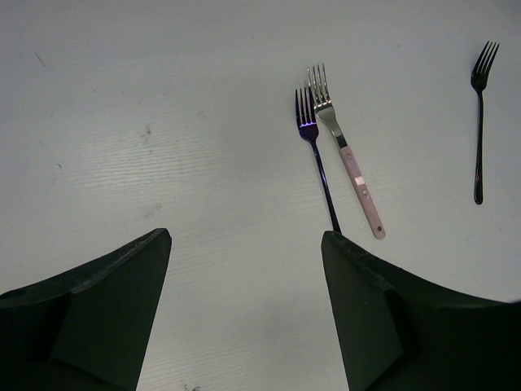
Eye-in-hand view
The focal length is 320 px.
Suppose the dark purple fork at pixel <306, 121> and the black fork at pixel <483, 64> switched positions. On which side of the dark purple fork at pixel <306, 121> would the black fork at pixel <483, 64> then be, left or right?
Left
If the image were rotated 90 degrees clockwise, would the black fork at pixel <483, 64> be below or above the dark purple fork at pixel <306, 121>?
Below
